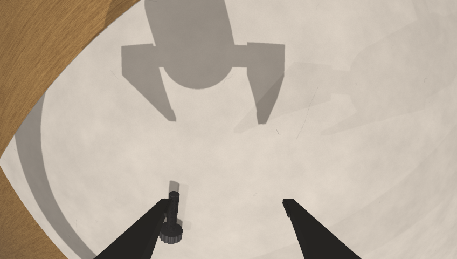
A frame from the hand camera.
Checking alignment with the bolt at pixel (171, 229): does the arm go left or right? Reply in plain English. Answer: The side of the gripper that the bolt at pixel (171, 229) is on is the left.
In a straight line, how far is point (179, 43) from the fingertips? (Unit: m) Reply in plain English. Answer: From the fingertips, the distance to point (179, 43) comes to 0.147 m.
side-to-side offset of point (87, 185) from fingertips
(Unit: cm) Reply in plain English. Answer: The lateral shift required before the jaws line up with point (87, 185) is 18.5 cm left.
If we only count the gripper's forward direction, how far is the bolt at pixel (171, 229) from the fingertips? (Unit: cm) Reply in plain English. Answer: In the gripper's forward direction, the gap from the tips to the bolt at pixel (171, 229) measures 7.1 cm.
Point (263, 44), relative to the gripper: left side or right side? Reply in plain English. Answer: To reach point (263, 44), the hand has to go right.
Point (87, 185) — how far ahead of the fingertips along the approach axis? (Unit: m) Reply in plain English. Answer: Along where the gripper points, the separation between its tips and point (87, 185) is 0.094 m.
